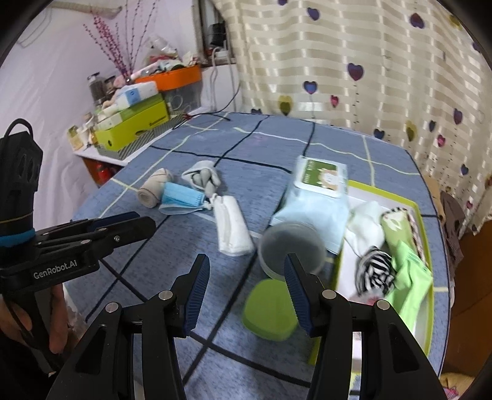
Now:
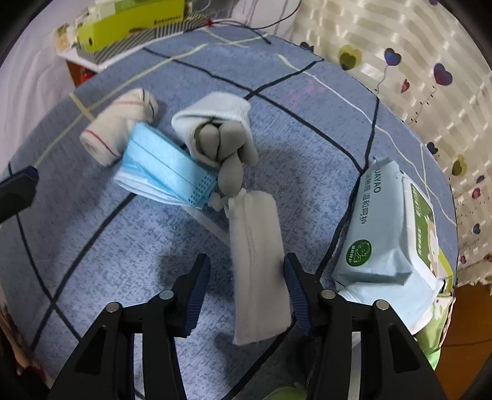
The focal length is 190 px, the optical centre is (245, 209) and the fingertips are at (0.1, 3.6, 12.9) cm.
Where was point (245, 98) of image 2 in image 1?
[216, 161]
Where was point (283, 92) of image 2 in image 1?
[239, 150]
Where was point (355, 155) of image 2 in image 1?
[287, 166]
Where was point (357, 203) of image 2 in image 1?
[286, 187]
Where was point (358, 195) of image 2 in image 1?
[289, 185]
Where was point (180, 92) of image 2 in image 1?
[182, 168]
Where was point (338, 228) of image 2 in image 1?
[277, 204]
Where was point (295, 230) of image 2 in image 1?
[249, 209]
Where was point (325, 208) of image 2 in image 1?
[267, 196]
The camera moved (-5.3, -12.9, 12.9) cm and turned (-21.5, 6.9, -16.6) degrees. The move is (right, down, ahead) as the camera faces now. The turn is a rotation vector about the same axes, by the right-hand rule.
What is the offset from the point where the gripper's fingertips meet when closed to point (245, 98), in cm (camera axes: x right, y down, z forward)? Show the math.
In image 1: (216, 161)
Lens distortion: too large to triangulate
Depth: about 19.9 cm
Right of the camera: about 0.0 cm
Down from the camera: about -13.3 cm
Offset = (right, down, depth) - fingertips = (0.0, -13.3, 19.9) - (0.1, 3.6, 12.9) = (-0.1, -16.9, 7.0) cm
If I closed now, would that point be between the fingertips? no
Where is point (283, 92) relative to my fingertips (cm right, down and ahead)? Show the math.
In image 1: (239, 150)
Lens distortion: too large to triangulate
Depth: about 22.1 cm
Right of the camera: about 5.3 cm
Down from the camera: about -16.0 cm
Offset = (right, down, depth) - fingertips = (5.3, -16.0, 22.1) - (0.1, 3.6, 12.9) = (5.2, -19.6, 9.2) cm
If I closed now, would that point be between the fingertips? no
